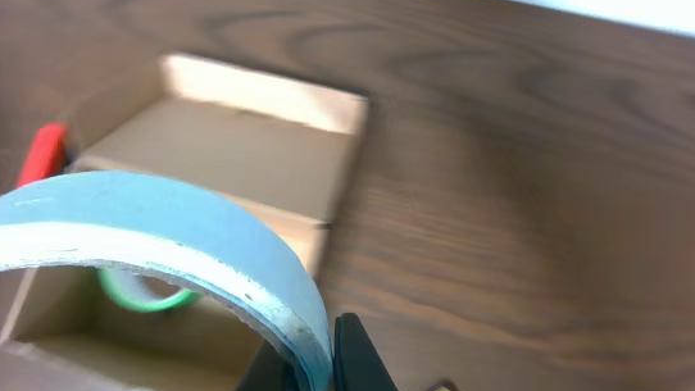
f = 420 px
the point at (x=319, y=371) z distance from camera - 74 millimetres.
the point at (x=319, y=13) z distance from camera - 440 millimetres.
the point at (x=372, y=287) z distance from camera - 379 millimetres.
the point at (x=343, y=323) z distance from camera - 88 millimetres.
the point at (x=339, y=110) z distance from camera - 398 millimetres.
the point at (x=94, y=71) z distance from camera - 419 millimetres.
